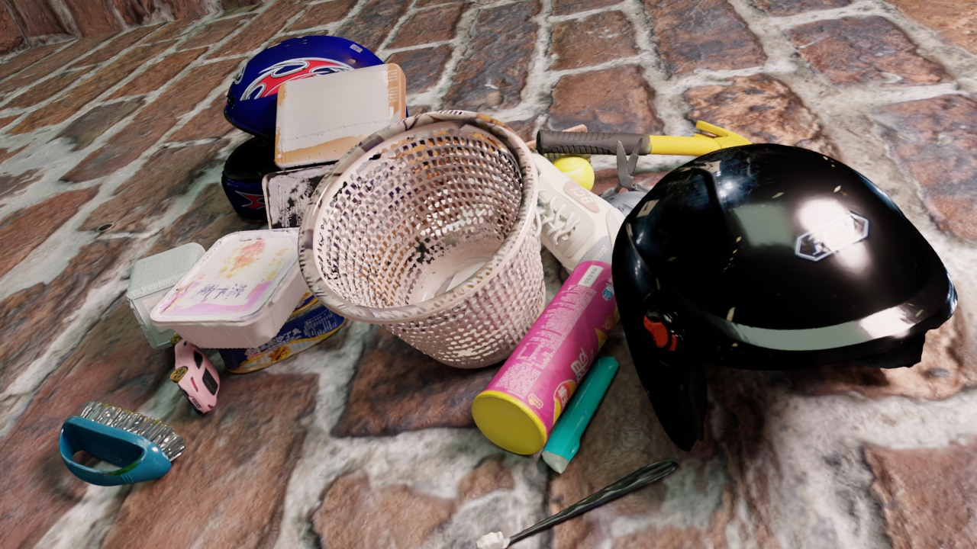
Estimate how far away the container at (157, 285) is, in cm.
84.8
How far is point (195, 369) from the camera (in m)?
0.748
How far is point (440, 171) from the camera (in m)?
0.917
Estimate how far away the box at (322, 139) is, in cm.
90.7
